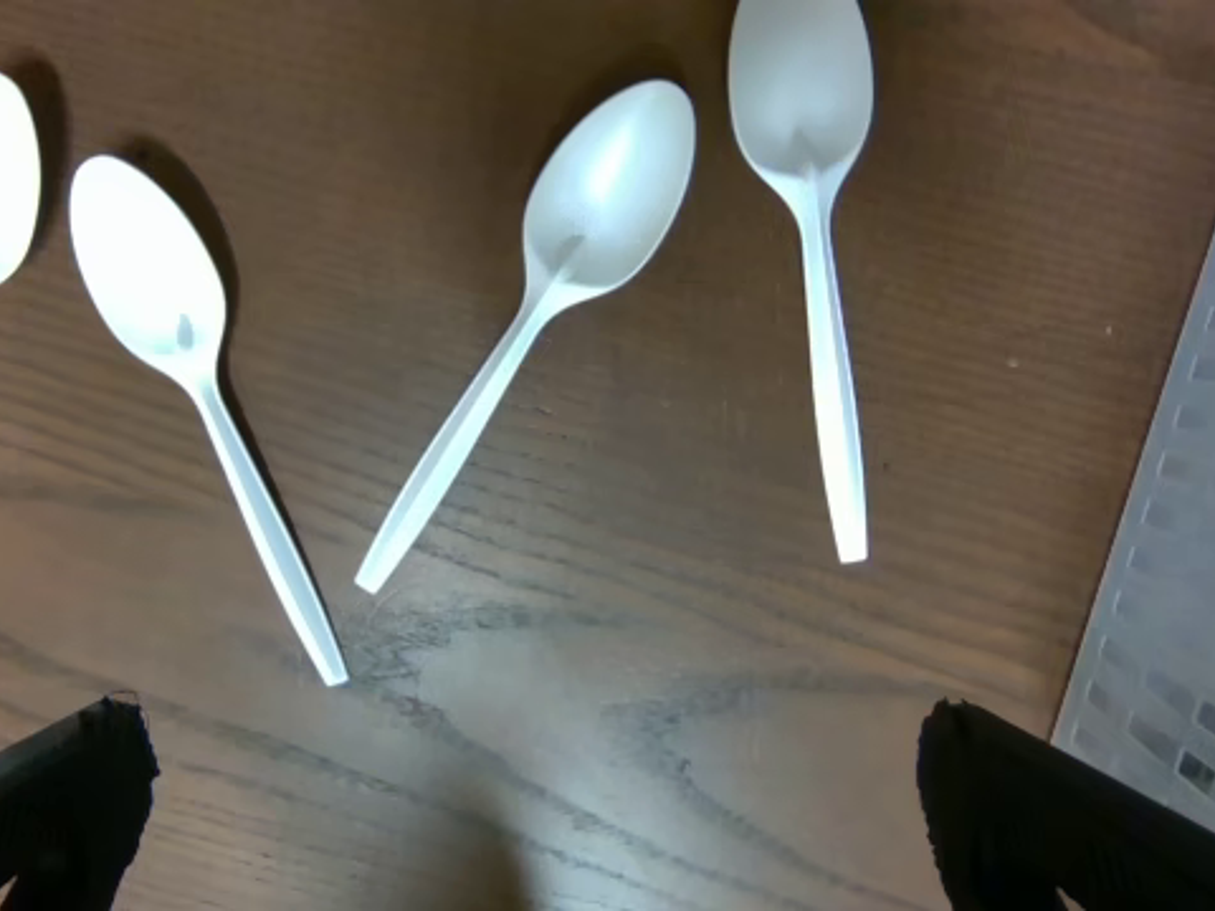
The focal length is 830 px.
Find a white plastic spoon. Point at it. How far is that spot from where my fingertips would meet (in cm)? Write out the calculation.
Where the fingertips would meet: pixel (515, 748), depth ≈ 9.5 cm
White plastic spoon: pixel (611, 185), depth ≈ 22.0 cm
Forward = object depth - fingertip depth = 22.0 - 9.5 = 12.5 cm
Right of the fingertips ≈ 2.4 cm
Down from the fingertips ≈ -10.6 cm
Total distance = √(forward² + right² + down²) = √(12.5² + 2.4² + (-10.6)²) = 16.6 cm
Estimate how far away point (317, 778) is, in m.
0.266
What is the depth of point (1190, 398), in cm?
22.0
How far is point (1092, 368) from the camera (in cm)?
23.1
